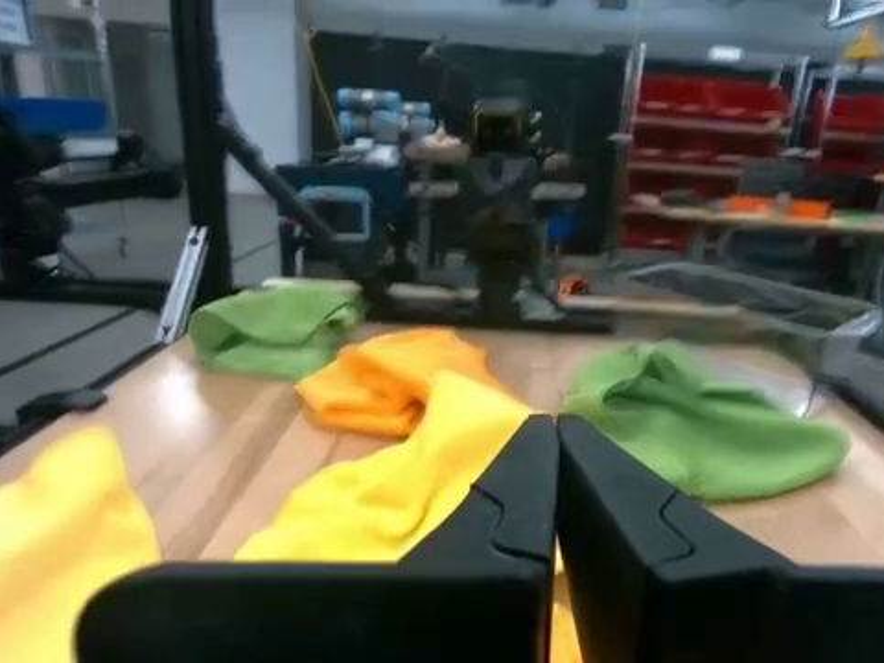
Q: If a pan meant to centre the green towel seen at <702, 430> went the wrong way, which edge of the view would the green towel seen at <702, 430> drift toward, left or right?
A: Right.
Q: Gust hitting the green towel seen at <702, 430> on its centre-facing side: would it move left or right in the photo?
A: Right.
